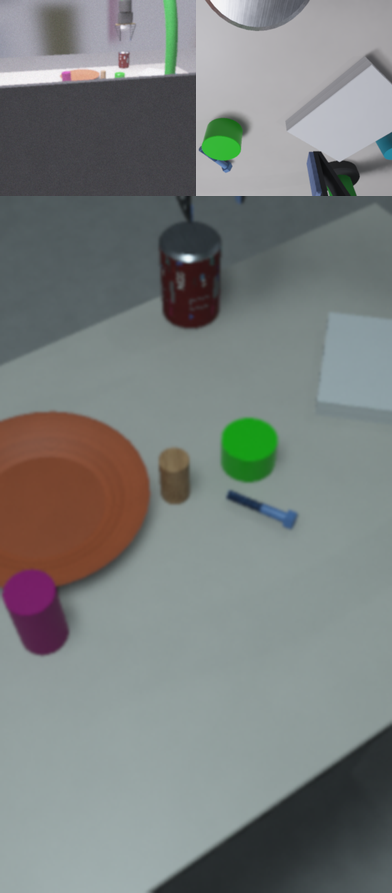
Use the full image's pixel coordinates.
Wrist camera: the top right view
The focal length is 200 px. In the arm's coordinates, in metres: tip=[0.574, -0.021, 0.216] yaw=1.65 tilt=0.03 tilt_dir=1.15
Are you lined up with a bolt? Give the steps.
Bolt: pixel (224, 164)
Where the gripper would land: (255, 23)
Gap right in the image ≈ -0.068 m
Gap up in the image ≈ -0.265 m
Image right, in the arm's axes = (cos(yaw), sin(yaw)) = (cos(1.65), sin(1.65)) = (-0.079, 0.997)
Image up, in the arm's axes = (-sin(yaw), cos(yaw)) = (-0.997, -0.079)
Move = gap right × image right + gap up × image up = -0.068 × (-0.079, 0.997) + (-0.265) × (-0.997, -0.079) = (0.270, -0.047) m
Goal = tip + move = (0.574, -0.021) + (0.270, -0.047) = (0.844, -0.068) m
Distance to move = √(0.270² + (-0.047)²) = 0.274 m
Lined up (within 0.02 m)? 0.274 ≥ 0.02, so no
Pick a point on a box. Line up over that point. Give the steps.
Box: pixel (352, 112)
Where the gripper would land: (255, 23)
Gap right in the image ≈ 0.139 m
Gap up in the image ≈ -0.122 m
Image right, in the arm's axes = (cos(yaw), sin(yaw)) = (cos(1.65), sin(1.65)) = (-0.079, 0.997)
Image up, in the arm's axes = (-sin(yaw), cos(yaw)) = (-0.997, -0.079)
Move = gap right × image right + gap up × image up = 0.139 × (-0.079, 0.997) + (-0.122) × (-0.997, -0.079) = (0.111, 0.148) m
Goal = tip + move = (0.574, -0.021) + (0.111, 0.148) = (0.685, 0.127) m
Distance to move = √(0.111² + 0.148²) = 0.185 m
Lined up before moving (within 0.02 m)? 0.185 ≥ 0.02, so no
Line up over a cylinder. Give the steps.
Cylinder: pixel (222, 139)
Where the gripper would land: (255, 23)
Gap right in the image ≈ -0.054 m
Gap up in the image ≈ -0.160 m
Image right, in the arm's axes = (cos(yaw), sin(yaw)) = (cos(1.65), sin(1.65)) = (-0.079, 0.997)
Image up, in the arm's axes = (-sin(yaw), cos(yaw)) = (-0.997, -0.079)
Move = gap right × image right + gap up × image up = -0.054 × (-0.079, 0.997) + (-0.160) × (-0.997, -0.079) = (0.164, -0.041) m
Goal = tip + move = (0.574, -0.021) + (0.164, -0.041) = (0.738, -0.062) m
Distance to move = √(0.164² + (-0.041)²) = 0.169 m
Lined up before moving (within 0.02 m)? 0.169 ≥ 0.02, so no
